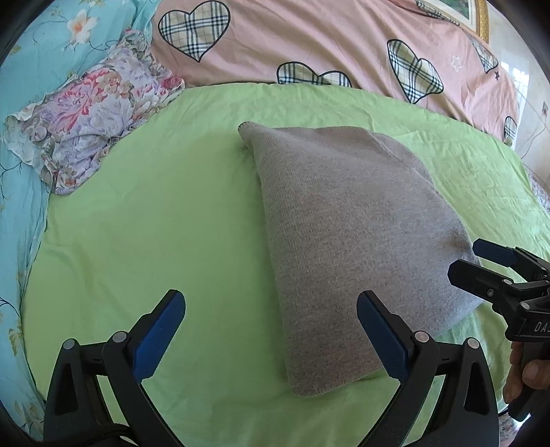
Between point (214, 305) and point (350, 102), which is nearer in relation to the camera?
point (214, 305)

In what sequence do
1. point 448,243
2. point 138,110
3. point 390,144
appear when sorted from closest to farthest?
point 448,243, point 390,144, point 138,110

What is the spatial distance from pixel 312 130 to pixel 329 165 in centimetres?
13.6

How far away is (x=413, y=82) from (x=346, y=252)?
0.608 m

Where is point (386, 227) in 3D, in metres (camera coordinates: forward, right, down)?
(0.154, 0.094, -0.003)

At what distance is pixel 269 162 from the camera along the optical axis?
0.197 m

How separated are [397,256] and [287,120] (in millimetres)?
309

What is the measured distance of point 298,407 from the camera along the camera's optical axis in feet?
0.355

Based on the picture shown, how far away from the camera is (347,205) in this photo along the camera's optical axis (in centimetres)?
16.0

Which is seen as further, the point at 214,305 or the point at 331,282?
the point at 214,305

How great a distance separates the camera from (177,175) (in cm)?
26.6

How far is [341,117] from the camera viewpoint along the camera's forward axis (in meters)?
0.369

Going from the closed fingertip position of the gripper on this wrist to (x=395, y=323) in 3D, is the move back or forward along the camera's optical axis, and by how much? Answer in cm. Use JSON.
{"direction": "back", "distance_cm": 5.6}

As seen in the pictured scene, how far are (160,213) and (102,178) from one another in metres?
0.184

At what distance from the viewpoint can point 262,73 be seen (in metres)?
0.433

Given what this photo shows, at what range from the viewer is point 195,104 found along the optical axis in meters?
0.396

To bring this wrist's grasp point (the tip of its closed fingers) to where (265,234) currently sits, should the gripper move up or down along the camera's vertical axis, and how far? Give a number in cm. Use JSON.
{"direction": "up", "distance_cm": 3.2}

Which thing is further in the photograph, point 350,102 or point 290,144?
point 350,102

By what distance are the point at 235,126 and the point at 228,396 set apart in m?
0.376

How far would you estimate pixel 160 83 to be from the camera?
0.418 metres

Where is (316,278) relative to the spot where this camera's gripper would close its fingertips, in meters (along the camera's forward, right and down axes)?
(0.004, 0.030, -0.004)

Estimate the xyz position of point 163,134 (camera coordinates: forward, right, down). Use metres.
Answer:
(0.342, -0.208, -0.187)

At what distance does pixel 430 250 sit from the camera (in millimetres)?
153

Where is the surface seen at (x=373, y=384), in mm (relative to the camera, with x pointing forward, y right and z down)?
(114, 77, 115)

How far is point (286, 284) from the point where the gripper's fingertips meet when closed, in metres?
0.014

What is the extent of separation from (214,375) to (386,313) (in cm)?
12.3

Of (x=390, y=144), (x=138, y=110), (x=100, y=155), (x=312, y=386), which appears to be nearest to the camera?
(x=312, y=386)
